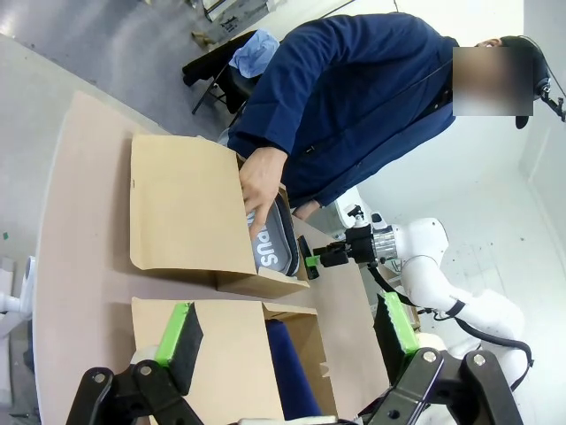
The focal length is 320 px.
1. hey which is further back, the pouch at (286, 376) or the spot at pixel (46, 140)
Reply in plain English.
Looks like the spot at pixel (46, 140).
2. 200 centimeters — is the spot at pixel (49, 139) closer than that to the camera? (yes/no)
yes
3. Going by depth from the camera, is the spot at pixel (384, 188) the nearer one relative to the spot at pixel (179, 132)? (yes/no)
no
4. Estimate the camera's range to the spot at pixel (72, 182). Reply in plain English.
Close to 34.5 centimeters.
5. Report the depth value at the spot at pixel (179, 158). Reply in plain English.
Somewhere near 47.1 centimeters.
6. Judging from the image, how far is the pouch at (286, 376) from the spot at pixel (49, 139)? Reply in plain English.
approx 126.4 centimeters
